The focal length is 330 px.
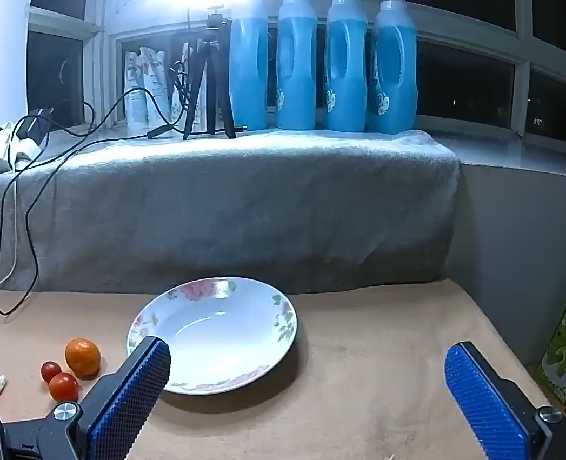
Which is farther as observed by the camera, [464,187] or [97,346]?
[464,187]

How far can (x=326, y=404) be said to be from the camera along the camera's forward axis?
264 millimetres

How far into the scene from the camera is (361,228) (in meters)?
0.399

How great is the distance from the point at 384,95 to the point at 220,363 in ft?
1.776

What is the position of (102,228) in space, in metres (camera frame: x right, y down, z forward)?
(-0.236, -0.005, 0.391)

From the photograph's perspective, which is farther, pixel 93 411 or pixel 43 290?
pixel 43 290

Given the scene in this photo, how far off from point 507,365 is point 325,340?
7.94 inches

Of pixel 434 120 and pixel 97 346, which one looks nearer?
pixel 97 346

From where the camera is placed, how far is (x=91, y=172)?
14.26 inches

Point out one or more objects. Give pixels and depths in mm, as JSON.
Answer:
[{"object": "floral plate", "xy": [217, 332], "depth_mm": 353}]

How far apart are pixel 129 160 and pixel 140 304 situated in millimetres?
188

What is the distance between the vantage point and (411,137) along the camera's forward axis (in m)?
0.431

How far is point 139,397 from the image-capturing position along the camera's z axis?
0.084m

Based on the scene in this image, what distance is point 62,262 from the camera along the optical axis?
410 millimetres

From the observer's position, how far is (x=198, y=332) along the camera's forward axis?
0.355m

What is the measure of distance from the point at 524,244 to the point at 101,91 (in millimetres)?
1269

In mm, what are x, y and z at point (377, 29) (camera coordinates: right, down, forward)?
(178, -401, 556)

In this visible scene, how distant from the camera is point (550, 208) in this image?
0.402m
